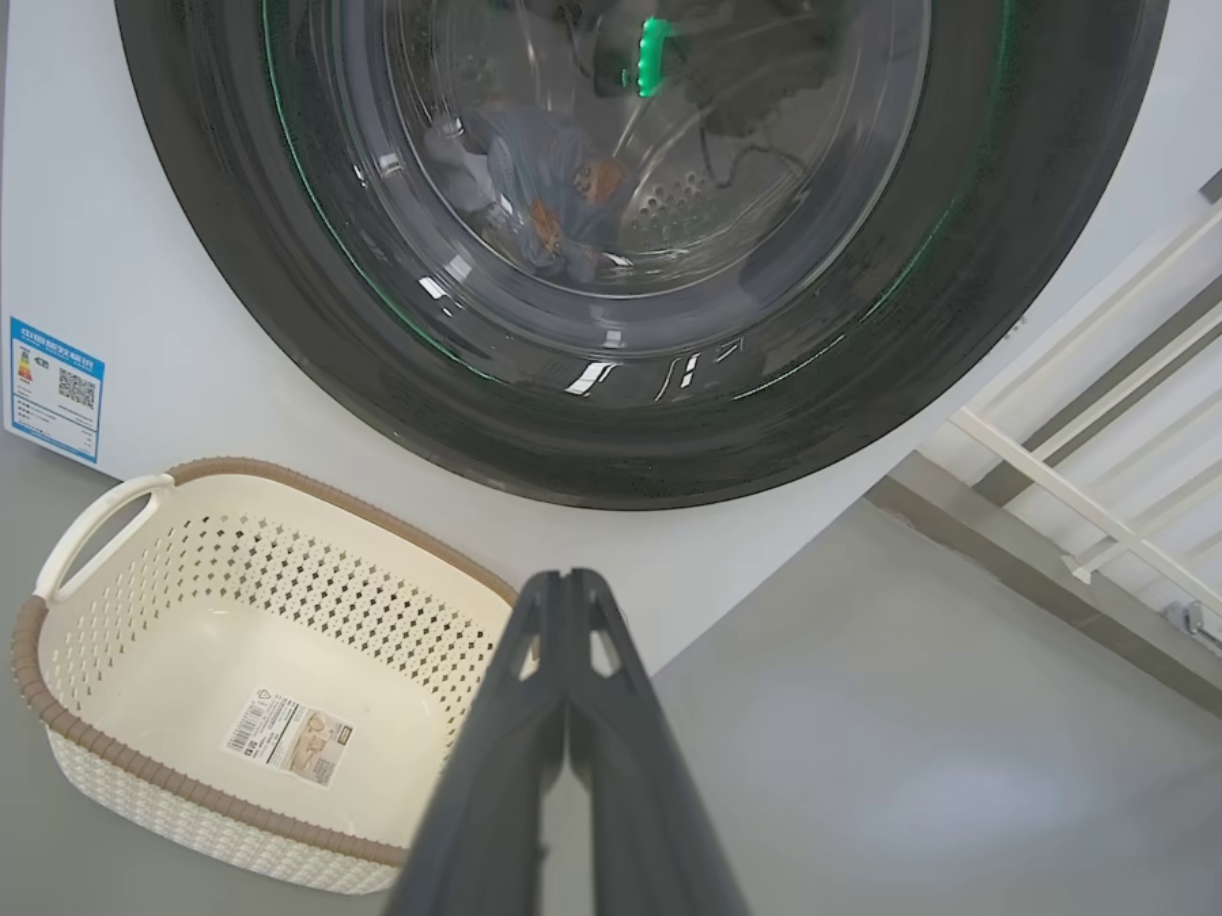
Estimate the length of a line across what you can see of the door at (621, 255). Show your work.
Actual size ≈ 43.2 cm
Opposite edges: (211, 255), (1065, 255)
Apparent size = 1065 − 211 = 854 px
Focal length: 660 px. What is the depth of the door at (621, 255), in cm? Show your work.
Distance = focal length × actual size ÷ apparent size = 660 × 43.2 ÷ 854 = 33.4 cm
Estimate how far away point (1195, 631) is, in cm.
152.3
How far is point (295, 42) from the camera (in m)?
0.304
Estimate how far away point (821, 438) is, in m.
0.382
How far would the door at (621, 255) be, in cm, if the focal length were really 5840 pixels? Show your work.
Distance = focal length × actual size ÷ apparent size = 5840 × 43.2 ÷ 854 = 295.4 cm
